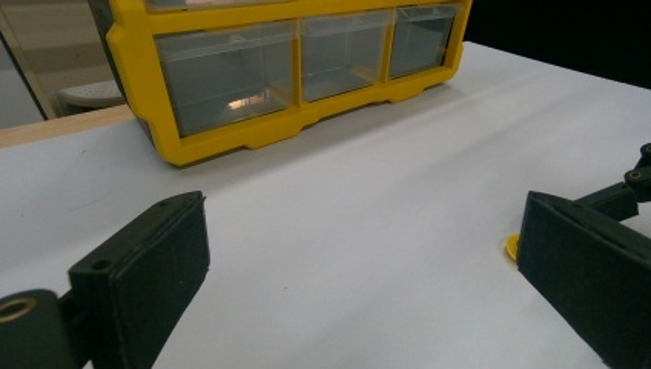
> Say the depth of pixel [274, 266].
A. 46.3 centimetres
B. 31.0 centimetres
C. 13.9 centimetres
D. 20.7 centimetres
D
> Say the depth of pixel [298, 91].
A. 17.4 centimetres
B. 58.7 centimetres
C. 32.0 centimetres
C
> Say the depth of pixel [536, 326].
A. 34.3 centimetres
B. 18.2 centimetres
B
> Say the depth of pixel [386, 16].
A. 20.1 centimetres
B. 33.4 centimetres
B
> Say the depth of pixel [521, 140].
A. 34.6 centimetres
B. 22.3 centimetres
A
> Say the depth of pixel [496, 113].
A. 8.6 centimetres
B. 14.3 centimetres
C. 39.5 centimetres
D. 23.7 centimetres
C
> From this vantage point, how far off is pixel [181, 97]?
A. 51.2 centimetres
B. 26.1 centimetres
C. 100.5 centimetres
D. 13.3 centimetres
B
